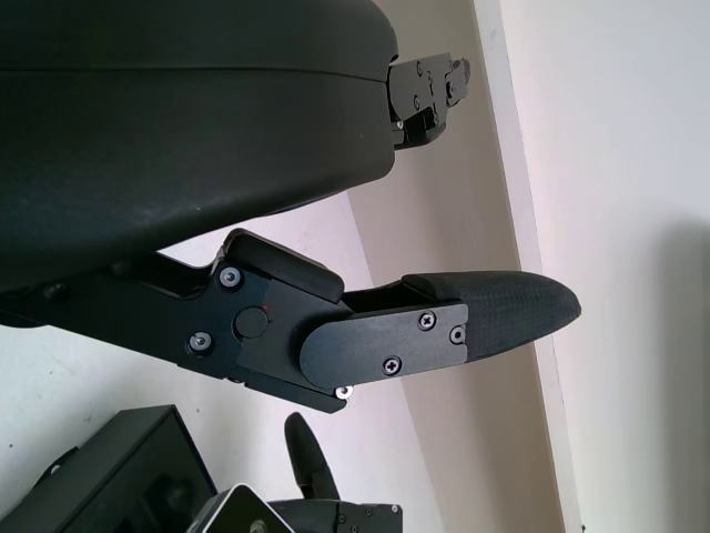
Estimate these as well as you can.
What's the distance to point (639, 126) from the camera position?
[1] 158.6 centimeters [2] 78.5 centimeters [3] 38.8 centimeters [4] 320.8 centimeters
[3]
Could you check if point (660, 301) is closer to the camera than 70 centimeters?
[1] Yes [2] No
[1]
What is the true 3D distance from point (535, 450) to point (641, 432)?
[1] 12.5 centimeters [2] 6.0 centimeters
[1]
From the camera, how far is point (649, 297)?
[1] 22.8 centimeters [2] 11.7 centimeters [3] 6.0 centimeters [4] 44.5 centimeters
[4]
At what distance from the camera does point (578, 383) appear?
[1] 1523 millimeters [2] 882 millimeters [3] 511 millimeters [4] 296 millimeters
[3]
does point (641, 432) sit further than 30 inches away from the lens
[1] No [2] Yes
[1]
